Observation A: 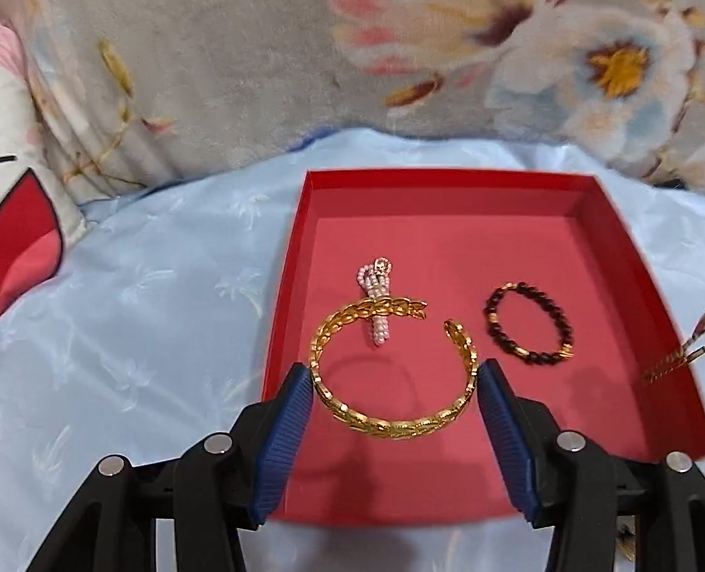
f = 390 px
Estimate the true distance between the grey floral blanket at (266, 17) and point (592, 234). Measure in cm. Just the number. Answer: 33.0
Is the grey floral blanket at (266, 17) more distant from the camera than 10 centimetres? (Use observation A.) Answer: Yes.
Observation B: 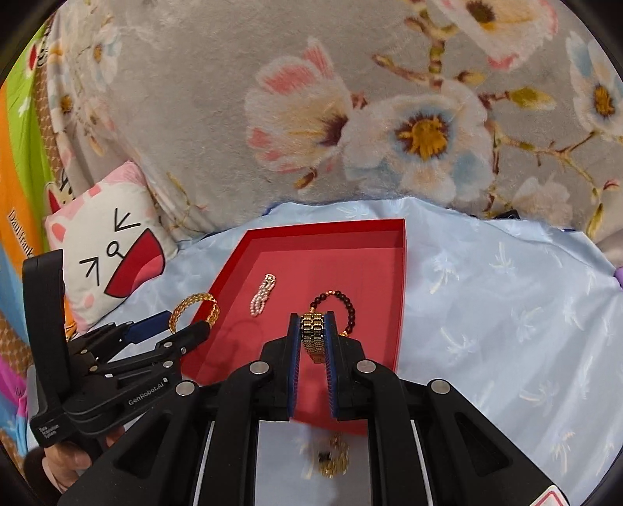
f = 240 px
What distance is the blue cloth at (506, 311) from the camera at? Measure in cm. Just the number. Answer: 19.9
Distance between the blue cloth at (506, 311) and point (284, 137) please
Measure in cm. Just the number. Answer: 36.7
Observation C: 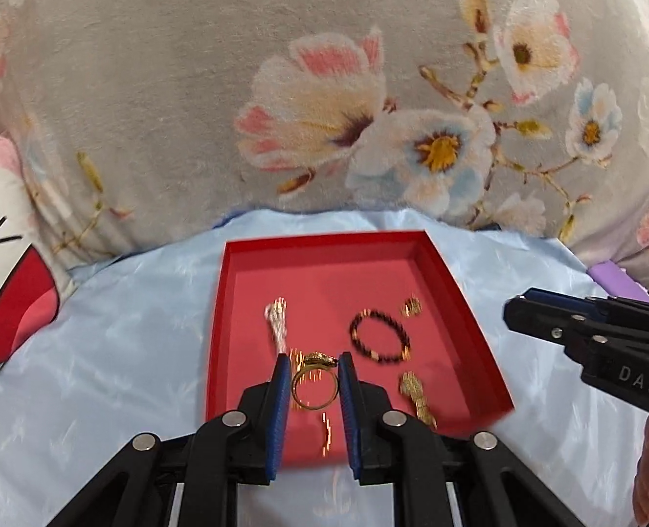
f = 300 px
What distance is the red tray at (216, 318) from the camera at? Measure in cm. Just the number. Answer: 25.5
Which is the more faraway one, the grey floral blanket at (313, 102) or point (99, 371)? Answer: grey floral blanket at (313, 102)
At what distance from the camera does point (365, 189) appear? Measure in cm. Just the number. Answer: 41.3
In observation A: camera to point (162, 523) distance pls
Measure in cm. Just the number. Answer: 17.0
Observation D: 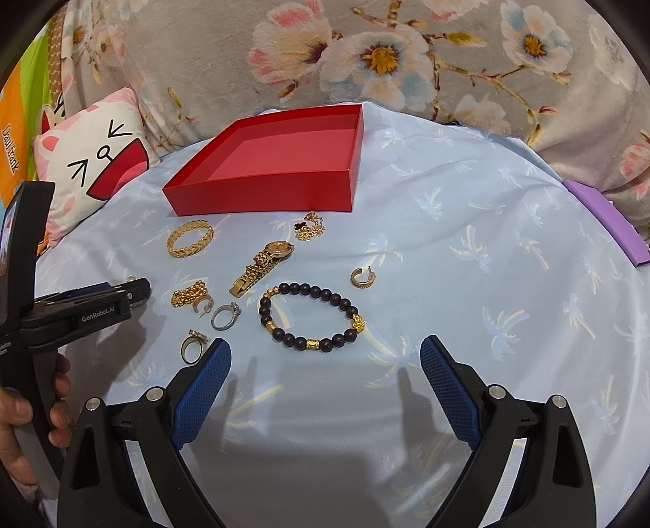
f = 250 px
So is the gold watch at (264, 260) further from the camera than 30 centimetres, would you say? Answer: No.
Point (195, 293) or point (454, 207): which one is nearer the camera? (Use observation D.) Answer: point (195, 293)
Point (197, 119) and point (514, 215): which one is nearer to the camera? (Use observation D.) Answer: point (514, 215)
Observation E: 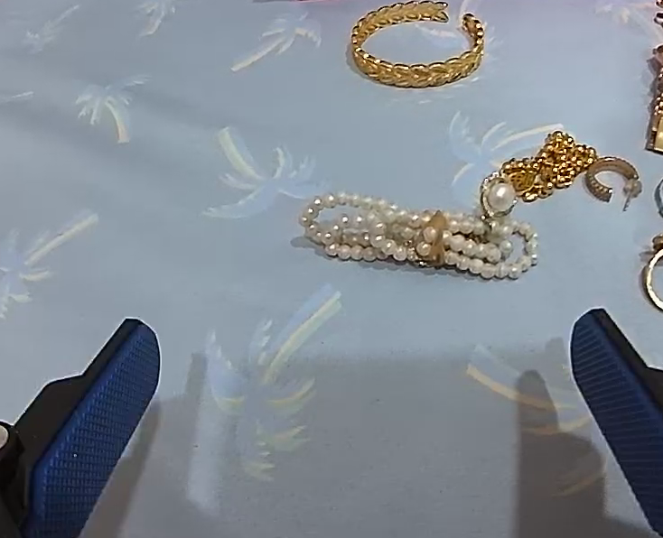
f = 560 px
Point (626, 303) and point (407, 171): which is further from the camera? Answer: point (407, 171)
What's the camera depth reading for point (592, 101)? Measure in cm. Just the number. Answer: 18.9
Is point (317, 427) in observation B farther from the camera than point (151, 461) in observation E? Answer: Yes.
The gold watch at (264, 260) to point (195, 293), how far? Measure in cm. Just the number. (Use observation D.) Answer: 6.6
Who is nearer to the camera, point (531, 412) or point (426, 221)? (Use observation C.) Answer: point (531, 412)
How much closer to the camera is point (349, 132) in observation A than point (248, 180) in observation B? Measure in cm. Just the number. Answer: 6.1
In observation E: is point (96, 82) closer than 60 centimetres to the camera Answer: Yes.
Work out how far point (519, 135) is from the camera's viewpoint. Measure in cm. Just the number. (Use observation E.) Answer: 18.5
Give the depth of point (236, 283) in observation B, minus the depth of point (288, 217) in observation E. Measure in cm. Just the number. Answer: 17.0
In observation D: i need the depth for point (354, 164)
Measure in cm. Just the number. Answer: 25.3
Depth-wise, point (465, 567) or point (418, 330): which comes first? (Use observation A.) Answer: point (465, 567)
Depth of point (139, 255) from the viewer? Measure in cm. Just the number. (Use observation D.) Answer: 24.4
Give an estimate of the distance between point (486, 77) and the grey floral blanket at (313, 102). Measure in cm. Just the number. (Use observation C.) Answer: 22.4
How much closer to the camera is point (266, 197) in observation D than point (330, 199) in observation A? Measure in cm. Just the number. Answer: 5.1
